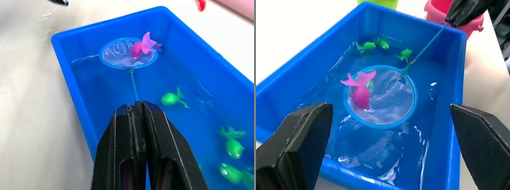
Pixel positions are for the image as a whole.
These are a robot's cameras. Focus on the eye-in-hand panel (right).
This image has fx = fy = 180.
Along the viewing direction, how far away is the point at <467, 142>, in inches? About 3.2 inches
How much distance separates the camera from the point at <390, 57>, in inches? About 13.0 inches
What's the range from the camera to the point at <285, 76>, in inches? About 7.2 inches
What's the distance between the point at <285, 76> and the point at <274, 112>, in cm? About 3.9 centimetres
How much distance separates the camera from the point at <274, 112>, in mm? About 181 millimetres
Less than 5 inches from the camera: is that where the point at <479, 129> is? Yes
